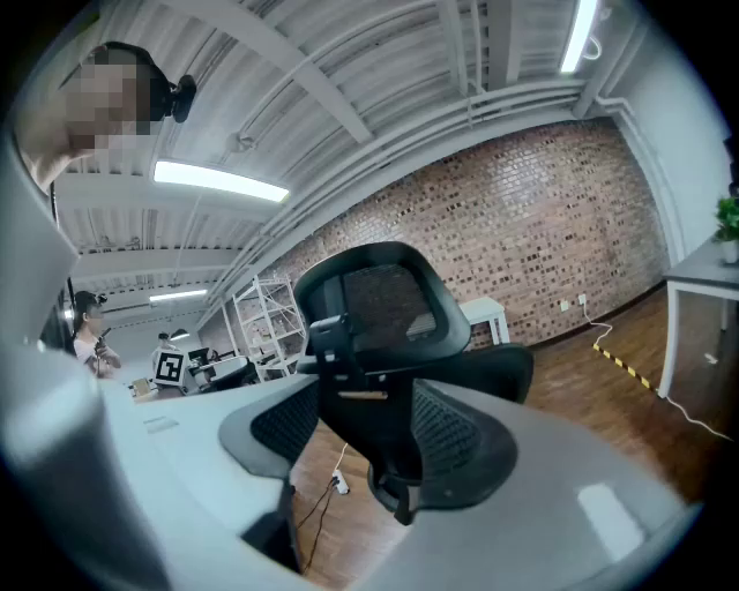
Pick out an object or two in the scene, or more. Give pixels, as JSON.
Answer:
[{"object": "chair", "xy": [377, 305]}]

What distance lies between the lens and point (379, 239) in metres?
2.317
